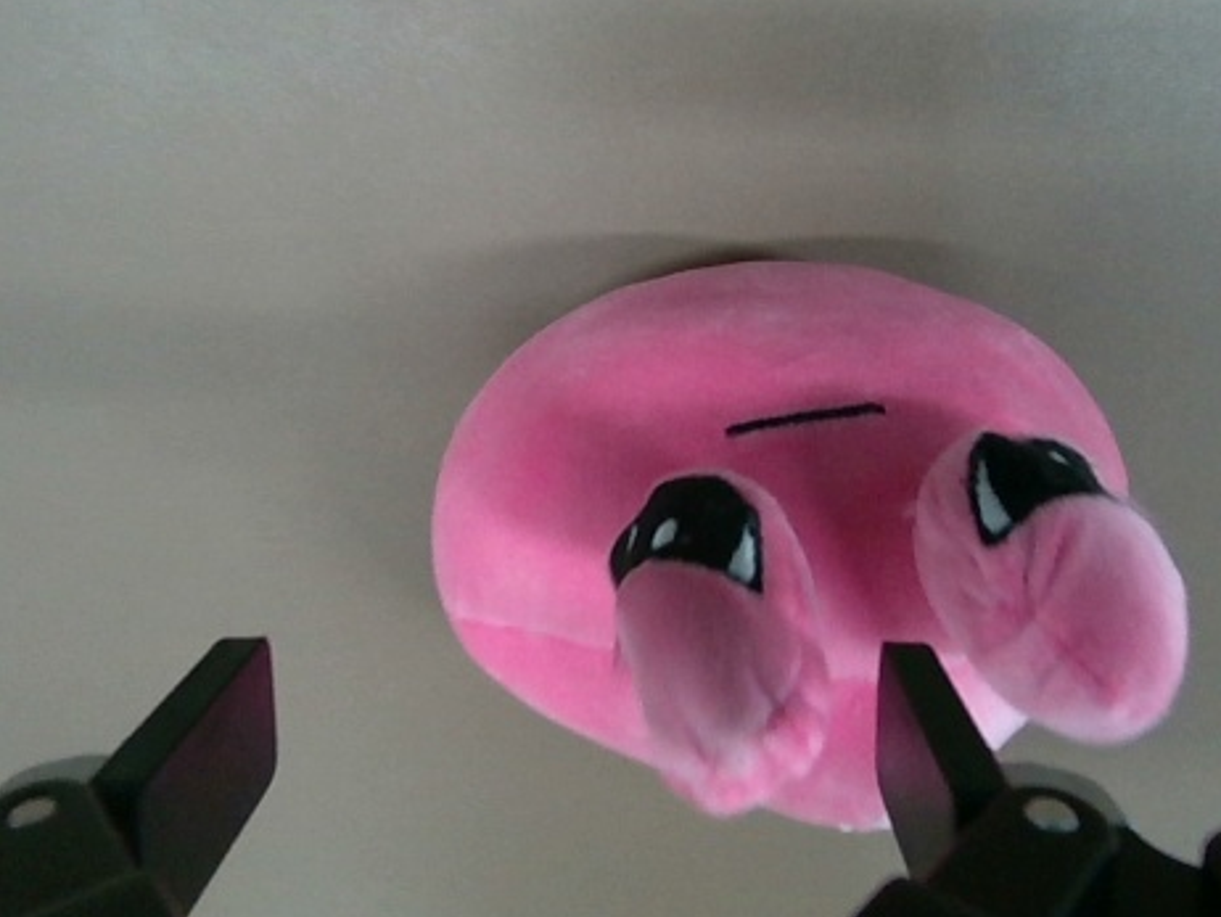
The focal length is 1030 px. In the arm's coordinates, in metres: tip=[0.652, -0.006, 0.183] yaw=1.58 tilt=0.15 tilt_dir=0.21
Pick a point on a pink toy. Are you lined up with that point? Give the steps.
Pink toy: at (704, 556)
Where the gripper would land: (585, 514)
Offset right in the image ≈ 0.023 m
Offset up in the image ≈ 0.016 m, ignoring height (the point only appears below the landing spot because of the viewpoint)
Image right, in the arm's axes = (cos(yaw), sin(yaw)) = (cos(1.58), sin(1.58)) = (-0.009, 1.000)
Image up, in the arm's axes = (-sin(yaw), cos(yaw)) = (-1.000, -0.009)
Move = offset right × image right + offset up × image up = 0.023 × (-0.009, 1.000) + 0.016 × (-1.000, -0.009) = (-0.016, 0.023) m
Goal = tip + move = (0.652, -0.006) + (-0.016, 0.023) = (0.636, 0.017) m
Distance to move = √((-0.016)² + 0.023²) = 0.028 m
Lined up (within 0.02 m)? 0.028 ≥ 0.02, so no
